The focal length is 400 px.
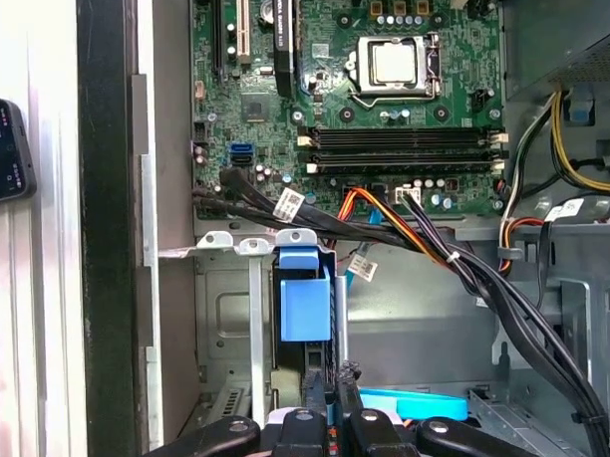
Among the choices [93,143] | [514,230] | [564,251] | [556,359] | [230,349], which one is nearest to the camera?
[93,143]

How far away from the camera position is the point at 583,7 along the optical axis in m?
0.236

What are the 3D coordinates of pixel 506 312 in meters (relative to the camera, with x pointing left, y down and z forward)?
(-0.115, 0.048, 0.223)

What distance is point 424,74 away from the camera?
1.012 feet

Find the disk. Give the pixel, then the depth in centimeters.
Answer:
(305,305), 16.7 centimeters

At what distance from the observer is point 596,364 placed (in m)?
0.220

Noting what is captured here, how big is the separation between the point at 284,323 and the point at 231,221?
0.535 feet

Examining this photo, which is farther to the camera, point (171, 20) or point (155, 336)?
point (171, 20)

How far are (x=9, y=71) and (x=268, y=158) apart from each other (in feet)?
0.738

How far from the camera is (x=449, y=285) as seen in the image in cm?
32.9

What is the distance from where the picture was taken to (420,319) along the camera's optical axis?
0.327 m

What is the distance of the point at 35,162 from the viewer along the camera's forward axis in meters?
0.319

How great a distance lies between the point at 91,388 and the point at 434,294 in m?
0.262

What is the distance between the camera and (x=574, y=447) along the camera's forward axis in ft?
0.781

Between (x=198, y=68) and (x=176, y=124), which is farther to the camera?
(x=198, y=68)

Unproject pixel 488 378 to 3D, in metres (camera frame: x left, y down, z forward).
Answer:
(-0.155, 0.127, 0.327)

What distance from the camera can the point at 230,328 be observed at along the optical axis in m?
0.318

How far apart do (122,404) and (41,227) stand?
0.235 m
